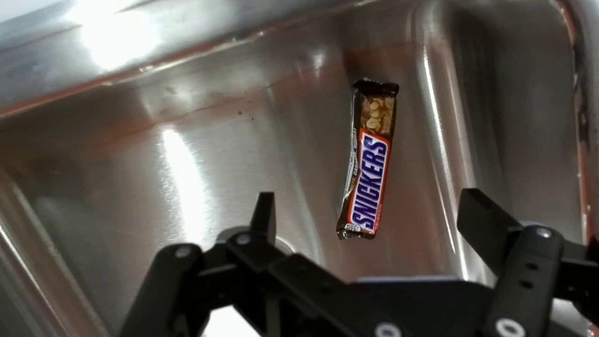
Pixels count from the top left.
Is the breadth of the snack at (373, 108) smaller than 5cm? Yep
I'd like the real length of the snack at (373, 108), please. Tell me briefly. About 12.6cm, I think.
